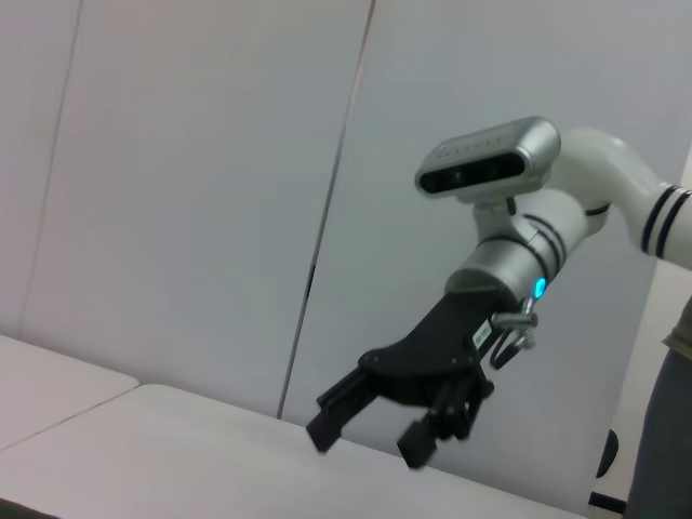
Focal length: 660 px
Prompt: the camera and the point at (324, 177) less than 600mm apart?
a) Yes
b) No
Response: b)

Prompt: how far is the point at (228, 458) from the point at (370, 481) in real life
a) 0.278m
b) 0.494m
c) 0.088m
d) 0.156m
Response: d)

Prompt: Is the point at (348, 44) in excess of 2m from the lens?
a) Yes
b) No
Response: b)

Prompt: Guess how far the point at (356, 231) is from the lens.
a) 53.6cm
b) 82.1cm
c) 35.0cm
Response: b)

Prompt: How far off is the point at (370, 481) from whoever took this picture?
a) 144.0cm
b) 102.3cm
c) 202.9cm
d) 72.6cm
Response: d)

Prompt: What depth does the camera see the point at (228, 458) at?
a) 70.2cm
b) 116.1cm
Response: a)

